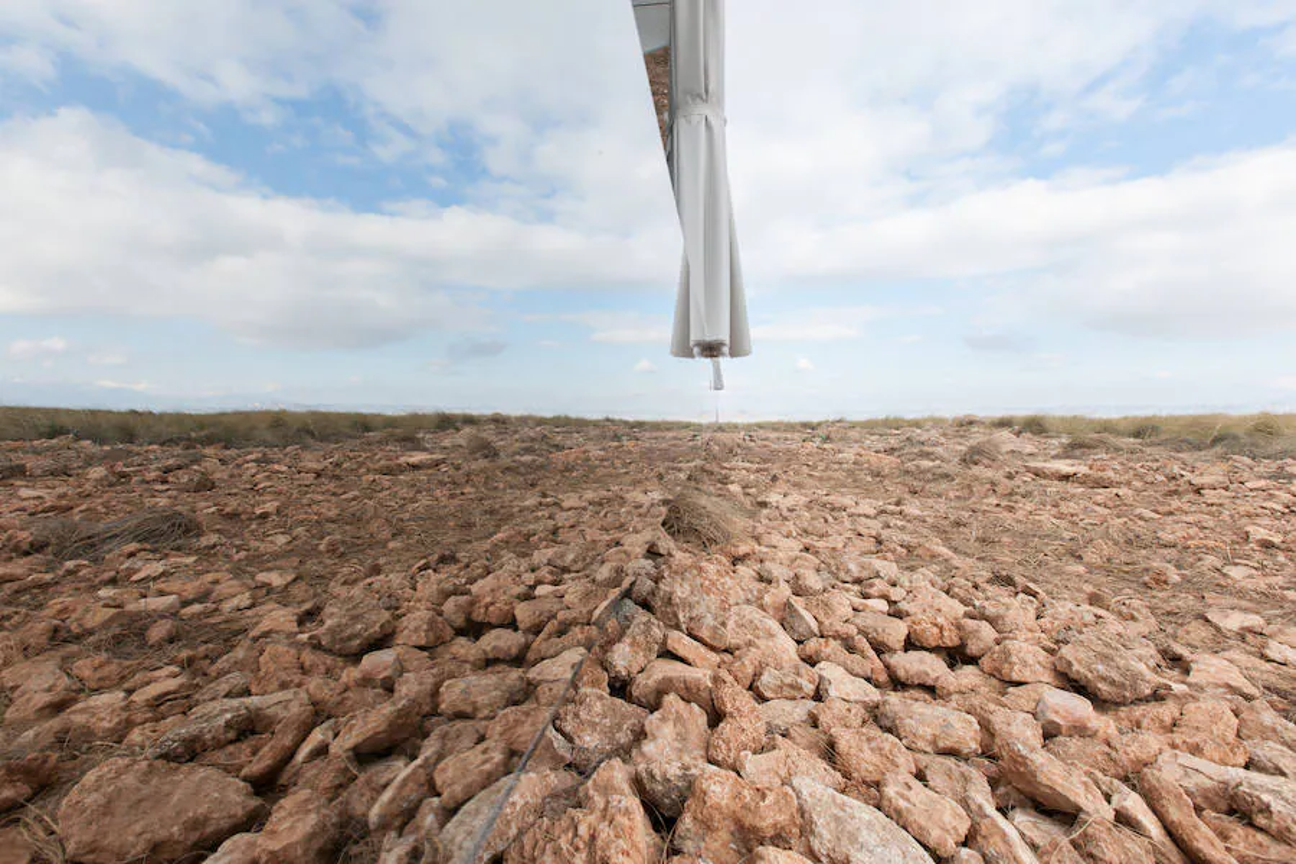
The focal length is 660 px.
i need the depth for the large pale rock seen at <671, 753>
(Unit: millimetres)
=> 926 mm
